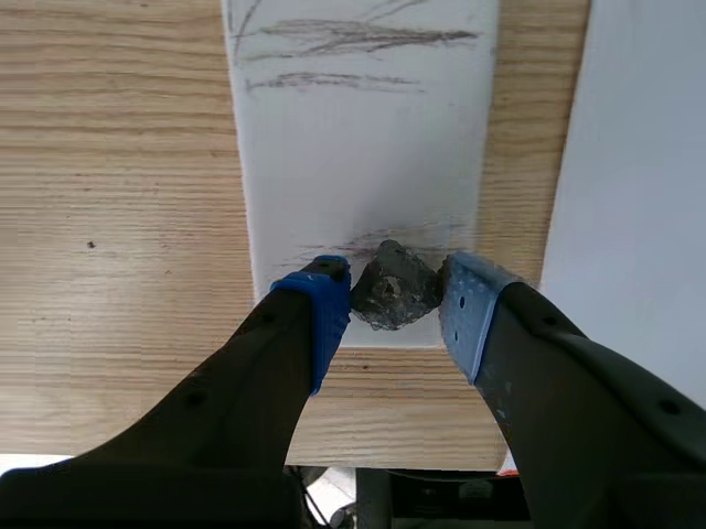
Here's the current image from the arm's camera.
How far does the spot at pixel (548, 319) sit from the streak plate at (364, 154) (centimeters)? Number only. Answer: 6
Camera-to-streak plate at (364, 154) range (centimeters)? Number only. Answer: 11
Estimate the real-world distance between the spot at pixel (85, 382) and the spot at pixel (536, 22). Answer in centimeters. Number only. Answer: 18
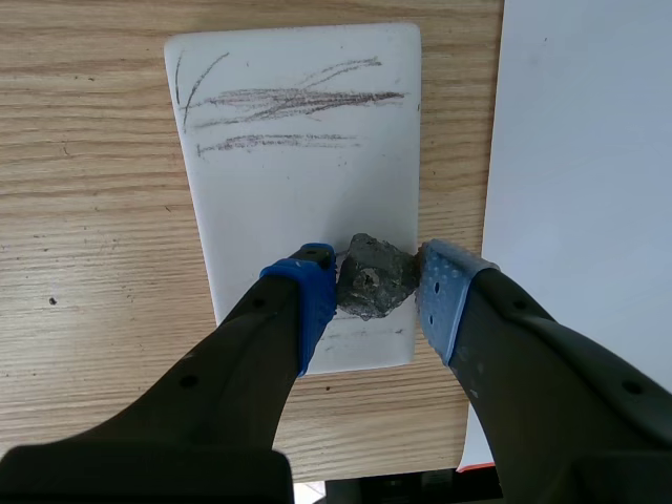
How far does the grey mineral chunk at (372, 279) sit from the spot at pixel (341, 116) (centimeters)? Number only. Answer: 5
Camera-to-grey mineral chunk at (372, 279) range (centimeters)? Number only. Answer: 13
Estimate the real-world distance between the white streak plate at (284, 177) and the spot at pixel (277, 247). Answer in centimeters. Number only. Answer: 2
